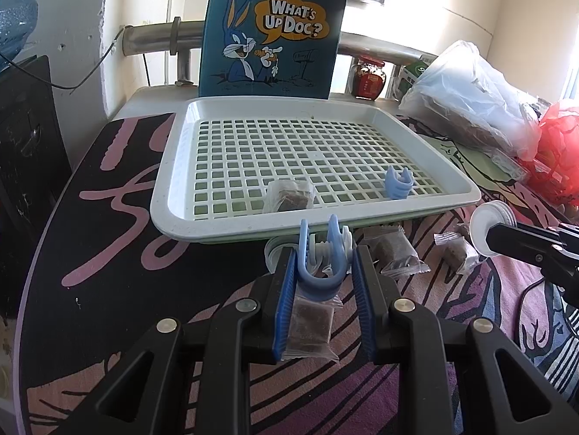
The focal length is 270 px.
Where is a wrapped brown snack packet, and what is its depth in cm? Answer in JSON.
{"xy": [288, 194], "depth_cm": 20.0}
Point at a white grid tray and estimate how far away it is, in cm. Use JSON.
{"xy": [169, 199], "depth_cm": 16.5}
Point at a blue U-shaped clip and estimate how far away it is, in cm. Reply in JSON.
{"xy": [318, 286], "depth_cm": 11.0}
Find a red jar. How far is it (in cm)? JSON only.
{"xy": [368, 77], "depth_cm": 57.3}
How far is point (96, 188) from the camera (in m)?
0.193
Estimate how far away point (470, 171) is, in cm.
38.6
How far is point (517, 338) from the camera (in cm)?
14.8
